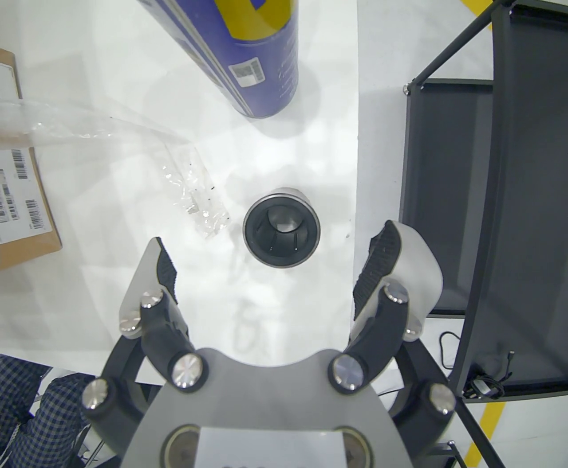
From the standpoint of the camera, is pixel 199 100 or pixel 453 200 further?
pixel 453 200

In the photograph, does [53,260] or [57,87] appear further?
[53,260]

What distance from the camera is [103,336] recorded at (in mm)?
274

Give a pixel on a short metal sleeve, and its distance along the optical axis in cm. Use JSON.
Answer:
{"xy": [281, 233], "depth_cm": 15.1}

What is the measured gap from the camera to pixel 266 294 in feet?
0.752

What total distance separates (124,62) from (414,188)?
0.794 m

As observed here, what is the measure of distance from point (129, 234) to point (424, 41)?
1049mm

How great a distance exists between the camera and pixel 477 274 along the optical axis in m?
0.384

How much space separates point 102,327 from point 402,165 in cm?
94.2

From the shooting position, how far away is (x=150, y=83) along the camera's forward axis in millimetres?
194

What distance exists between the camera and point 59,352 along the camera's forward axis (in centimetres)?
29.3

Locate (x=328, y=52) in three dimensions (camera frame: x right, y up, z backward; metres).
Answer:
(0.046, 0.145, -0.170)

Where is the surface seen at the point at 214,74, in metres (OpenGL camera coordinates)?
(-0.032, 0.081, -0.110)

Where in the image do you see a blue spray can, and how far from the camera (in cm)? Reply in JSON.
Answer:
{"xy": [249, 54], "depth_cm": 9.3}

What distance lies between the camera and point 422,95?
2.105 ft

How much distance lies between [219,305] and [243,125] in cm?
19.2

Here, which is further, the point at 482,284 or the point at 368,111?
the point at 368,111

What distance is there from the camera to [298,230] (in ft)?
0.478

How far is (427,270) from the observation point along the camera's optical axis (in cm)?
8.0
